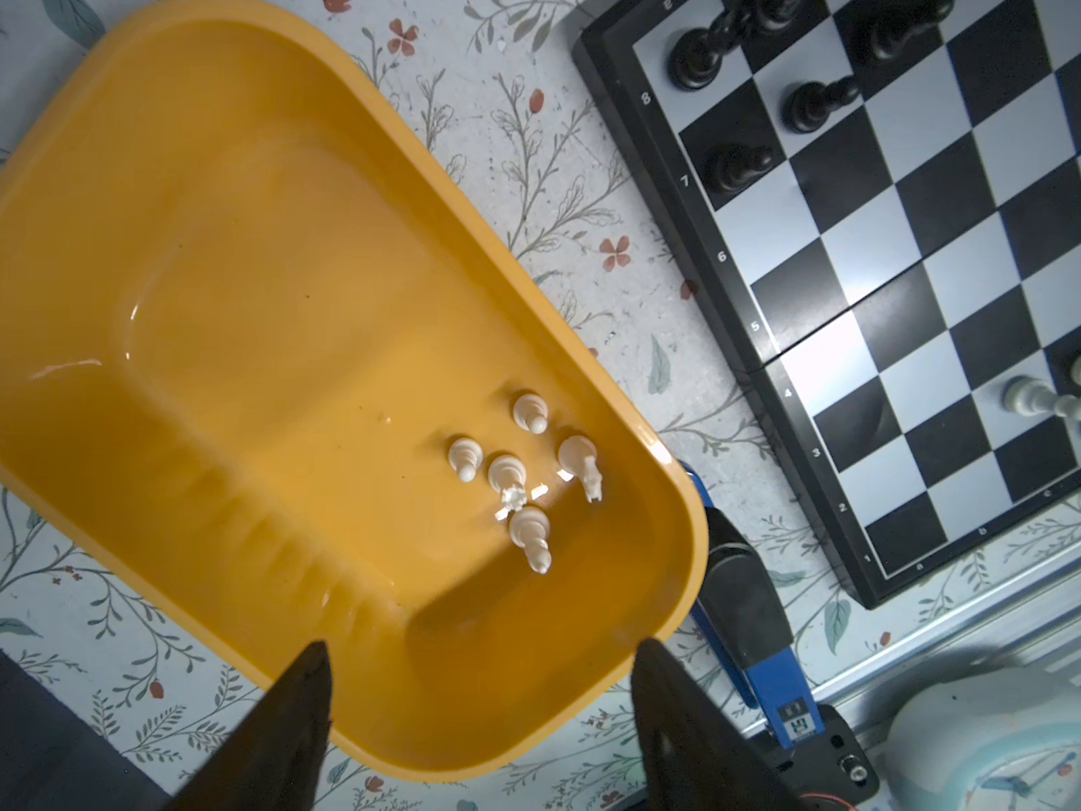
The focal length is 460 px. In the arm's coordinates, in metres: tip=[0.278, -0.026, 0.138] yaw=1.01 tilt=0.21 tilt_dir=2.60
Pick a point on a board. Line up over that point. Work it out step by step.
Board: pixel (915, 268)
Spot straight below the gripper: (477, 468)
Offset right in the picture: about 0.180 m
Offset up in the picture: about 0.078 m
Picture right, in the arm's axes = (cos(yaw), sin(yaw)) = (cos(1.01), sin(1.01)) = (0.532, 0.847)
Picture up, in the arm's axes = (-sin(yaw), cos(yaw)) = (-0.847, 0.532)
Move = offset right * picture right + offset up * picture up = 0.180 * (0.532, 0.847) + 0.078 * (-0.847, 0.532) = (0.030, 0.194) m
Goal = tip + move = (0.278, -0.026) + (0.030, 0.194) = (0.308, 0.168) m
Distance to move = sqrt(0.030^2 + 0.194^2) = 0.196 m
Lined up before the move (within 0.02 m)? 0.196 >= 0.02, so no
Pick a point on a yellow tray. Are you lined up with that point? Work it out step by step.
Yellow tray: pixel (234, 308)
Spot straight below the gripper: (477, 468)
Offset right in the picture: about -0.103 m
Offset up in the picture: about 0.061 m
Picture right, in the arm's axes = (cos(yaw), sin(yaw)) = (cos(1.01), sin(1.01)) = (0.532, 0.847)
Picture up, in the arm's axes = (-sin(yaw), cos(yaw)) = (-0.847, 0.532)
Move = offset right * picture right + offset up * picture up = -0.103 * (0.532, 0.847) + 0.061 * (-0.847, 0.532) = (-0.106, -0.055) m
Goal = tip + move = (0.278, -0.026) + (-0.106, -0.055) = (0.172, -0.081) m
Distance to move = sqrt((-0.106)^2 + (-0.055)^2) = 0.119 m
Lined up (within 0.02 m)? 0.119 >= 0.02, so no
